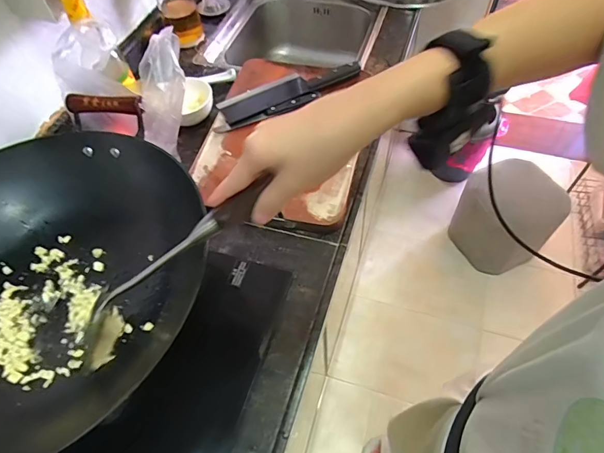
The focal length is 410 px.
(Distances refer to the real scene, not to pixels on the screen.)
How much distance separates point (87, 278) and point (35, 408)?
0.174 m

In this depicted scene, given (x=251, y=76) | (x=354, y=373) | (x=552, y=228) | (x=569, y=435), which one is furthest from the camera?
(x=552, y=228)

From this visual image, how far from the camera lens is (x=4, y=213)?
0.572 m

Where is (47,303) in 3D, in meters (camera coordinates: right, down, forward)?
(-0.340, 0.103, 0.545)

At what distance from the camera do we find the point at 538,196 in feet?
4.582

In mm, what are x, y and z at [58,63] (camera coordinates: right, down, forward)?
(-361, -241, 606)

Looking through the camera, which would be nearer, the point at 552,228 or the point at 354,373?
the point at 354,373

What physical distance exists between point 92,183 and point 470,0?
110.7cm

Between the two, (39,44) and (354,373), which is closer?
(39,44)

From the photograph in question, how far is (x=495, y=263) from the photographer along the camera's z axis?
1.433m

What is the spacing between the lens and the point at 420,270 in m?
1.470

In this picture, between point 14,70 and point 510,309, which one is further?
point 510,309

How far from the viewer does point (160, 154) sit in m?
0.537

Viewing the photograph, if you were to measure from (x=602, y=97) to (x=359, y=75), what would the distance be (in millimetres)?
622

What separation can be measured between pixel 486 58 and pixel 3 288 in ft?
2.037

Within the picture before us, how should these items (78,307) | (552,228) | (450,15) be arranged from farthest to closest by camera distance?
(552,228), (450,15), (78,307)

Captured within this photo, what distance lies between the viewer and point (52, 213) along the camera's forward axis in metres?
0.589

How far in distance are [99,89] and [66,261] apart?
0.850ft

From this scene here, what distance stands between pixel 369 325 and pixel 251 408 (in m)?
0.904

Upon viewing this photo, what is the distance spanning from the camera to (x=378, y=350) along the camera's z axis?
52.14 inches

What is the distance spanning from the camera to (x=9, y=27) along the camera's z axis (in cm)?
67.0

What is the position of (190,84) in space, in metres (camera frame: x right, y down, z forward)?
(-0.225, -0.285, 0.821)

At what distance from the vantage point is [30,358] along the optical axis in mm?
494
